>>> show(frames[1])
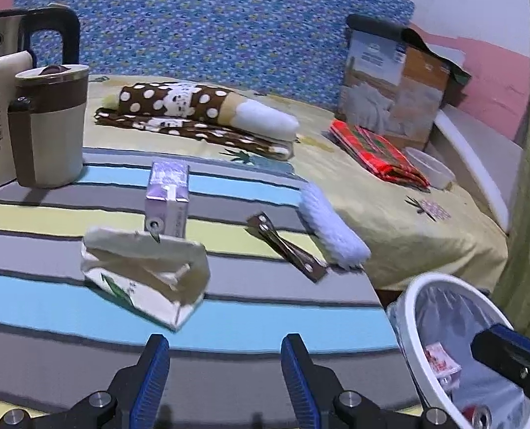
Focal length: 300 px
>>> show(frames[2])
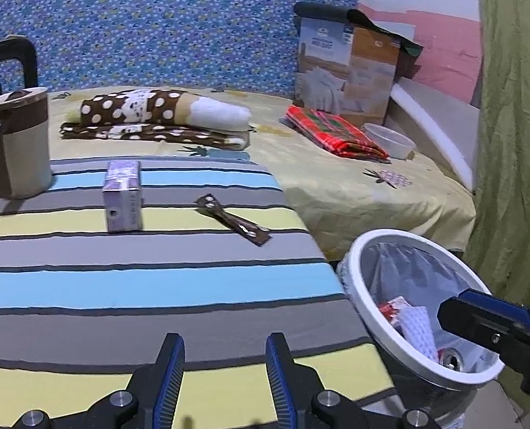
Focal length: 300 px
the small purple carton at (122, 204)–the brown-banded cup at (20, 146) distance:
16.6 cm
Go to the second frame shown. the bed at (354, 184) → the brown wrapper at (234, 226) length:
49.3 cm
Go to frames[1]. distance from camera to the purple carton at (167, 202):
22.9 cm
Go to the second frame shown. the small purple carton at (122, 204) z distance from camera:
26.6 cm
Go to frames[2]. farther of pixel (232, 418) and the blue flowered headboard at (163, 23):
the blue flowered headboard at (163, 23)
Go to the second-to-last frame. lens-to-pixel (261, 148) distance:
71.9 cm
